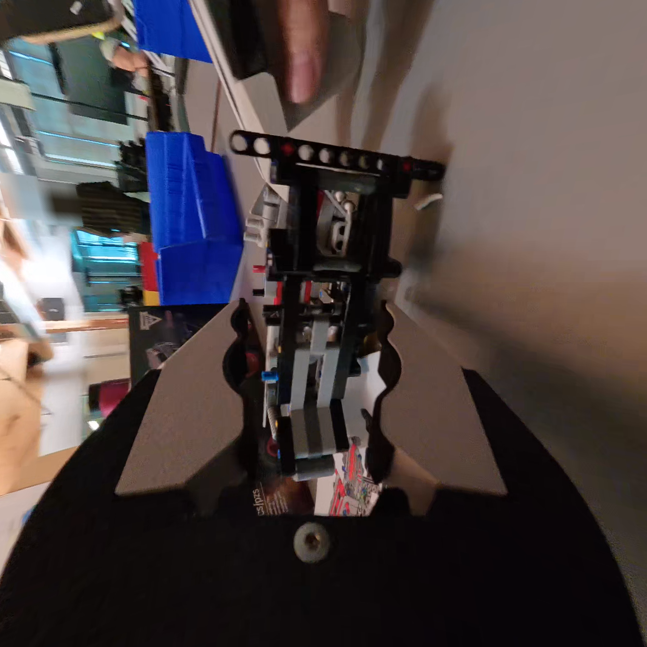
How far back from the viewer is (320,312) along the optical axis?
156 mm

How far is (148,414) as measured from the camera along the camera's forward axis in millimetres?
75

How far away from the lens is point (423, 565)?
47 millimetres

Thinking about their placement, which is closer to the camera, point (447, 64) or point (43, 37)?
point (447, 64)

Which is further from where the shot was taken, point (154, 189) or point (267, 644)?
point (154, 189)

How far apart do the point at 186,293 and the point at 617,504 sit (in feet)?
1.529

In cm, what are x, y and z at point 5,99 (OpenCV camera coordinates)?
(-267.9, -187.9, 255.0)

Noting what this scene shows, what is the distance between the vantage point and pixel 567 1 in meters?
0.096

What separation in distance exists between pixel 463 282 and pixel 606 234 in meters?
0.047

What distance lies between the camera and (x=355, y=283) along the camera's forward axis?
5.74 inches

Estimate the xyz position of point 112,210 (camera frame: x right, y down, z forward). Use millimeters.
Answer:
(-2566, -1365, 3672)

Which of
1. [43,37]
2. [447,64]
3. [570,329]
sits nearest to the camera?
[570,329]

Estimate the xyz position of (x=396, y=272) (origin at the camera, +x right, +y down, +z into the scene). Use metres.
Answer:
(0.032, -0.022, 0.136)

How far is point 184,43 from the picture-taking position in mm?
409

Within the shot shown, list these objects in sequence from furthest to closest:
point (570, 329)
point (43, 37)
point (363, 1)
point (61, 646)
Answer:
point (43, 37) > point (363, 1) > point (570, 329) > point (61, 646)

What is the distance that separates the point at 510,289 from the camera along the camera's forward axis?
0.114 m

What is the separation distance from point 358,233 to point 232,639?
5.19 inches

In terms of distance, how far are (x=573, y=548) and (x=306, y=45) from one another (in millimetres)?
169

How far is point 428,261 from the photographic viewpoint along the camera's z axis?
0.146 meters

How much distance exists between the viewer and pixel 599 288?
0.301ft

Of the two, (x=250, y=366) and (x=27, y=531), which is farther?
(x=250, y=366)

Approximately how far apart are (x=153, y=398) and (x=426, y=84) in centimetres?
16.8

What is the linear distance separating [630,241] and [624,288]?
1.3 cm
